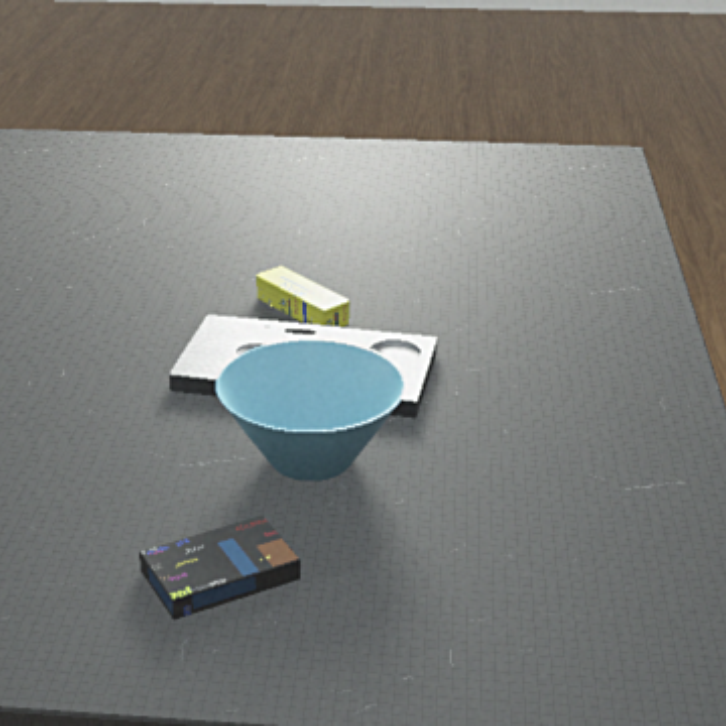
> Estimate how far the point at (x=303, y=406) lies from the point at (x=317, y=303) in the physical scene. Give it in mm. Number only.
165
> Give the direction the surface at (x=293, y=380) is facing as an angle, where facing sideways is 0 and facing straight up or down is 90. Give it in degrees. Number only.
30
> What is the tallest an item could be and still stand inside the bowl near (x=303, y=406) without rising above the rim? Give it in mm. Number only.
58
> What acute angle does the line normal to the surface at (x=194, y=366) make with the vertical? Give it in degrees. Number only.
1
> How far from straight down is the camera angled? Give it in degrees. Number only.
61
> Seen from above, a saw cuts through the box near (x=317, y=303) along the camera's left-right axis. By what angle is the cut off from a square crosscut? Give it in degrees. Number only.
42
